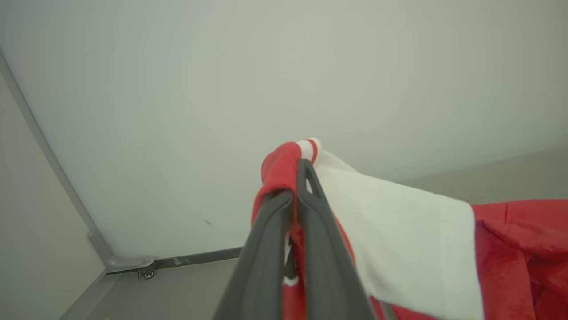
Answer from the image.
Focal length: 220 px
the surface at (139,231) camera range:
916 mm
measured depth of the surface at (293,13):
609 mm
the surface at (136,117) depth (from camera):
747 mm
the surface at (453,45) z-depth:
618 mm
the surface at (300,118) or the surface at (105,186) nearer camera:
the surface at (300,118)
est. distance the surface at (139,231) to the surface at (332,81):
965 mm
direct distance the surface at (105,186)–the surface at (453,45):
1291 mm
